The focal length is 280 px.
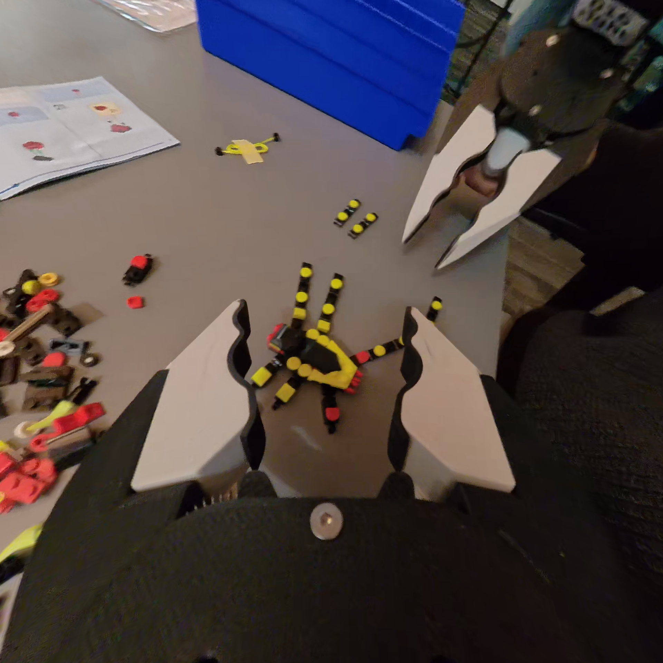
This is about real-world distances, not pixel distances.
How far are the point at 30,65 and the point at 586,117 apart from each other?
1.449 feet

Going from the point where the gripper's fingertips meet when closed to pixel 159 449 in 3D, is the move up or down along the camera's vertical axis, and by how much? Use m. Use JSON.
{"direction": "down", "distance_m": 0.042}

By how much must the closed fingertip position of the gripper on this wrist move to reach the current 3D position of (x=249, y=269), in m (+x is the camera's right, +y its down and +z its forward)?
(-0.063, -0.034, 0.062)

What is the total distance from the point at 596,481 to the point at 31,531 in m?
0.279

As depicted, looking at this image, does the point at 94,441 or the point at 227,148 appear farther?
the point at 227,148

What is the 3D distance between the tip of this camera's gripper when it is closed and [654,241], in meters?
0.345

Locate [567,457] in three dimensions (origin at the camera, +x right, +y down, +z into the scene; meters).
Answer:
(0.144, 0.077, 0.170)

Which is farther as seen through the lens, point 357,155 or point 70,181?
point 357,155

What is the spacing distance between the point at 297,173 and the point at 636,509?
343 mm

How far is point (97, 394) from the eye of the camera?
0.151 meters

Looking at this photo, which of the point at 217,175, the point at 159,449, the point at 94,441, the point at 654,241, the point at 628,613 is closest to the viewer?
the point at 628,613

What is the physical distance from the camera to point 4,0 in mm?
269

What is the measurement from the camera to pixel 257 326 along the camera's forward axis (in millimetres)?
195

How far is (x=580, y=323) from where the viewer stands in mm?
242

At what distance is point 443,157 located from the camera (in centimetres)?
20.6

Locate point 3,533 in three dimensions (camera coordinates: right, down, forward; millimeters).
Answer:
(-140, 87, 119)

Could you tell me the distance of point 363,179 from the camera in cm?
30.9

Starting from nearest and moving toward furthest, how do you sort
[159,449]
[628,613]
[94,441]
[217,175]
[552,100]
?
1. [628,613]
2. [159,449]
3. [94,441]
4. [552,100]
5. [217,175]

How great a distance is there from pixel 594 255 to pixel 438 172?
24.8 cm

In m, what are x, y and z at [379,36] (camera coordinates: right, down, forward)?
(0.046, -0.285, 0.268)

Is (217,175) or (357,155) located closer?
(217,175)

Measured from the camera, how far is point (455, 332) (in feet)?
0.806

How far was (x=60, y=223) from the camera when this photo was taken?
18.7 cm

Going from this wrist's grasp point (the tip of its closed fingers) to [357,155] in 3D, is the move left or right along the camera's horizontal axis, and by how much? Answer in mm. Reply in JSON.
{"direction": "right", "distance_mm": 31}

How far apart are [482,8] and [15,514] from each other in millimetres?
5728

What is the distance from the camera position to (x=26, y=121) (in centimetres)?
21.2

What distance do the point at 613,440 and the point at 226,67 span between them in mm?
499
